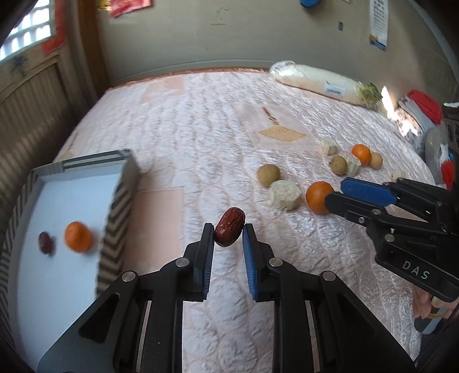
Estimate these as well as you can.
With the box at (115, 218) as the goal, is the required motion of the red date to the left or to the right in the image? left
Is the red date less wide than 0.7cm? no
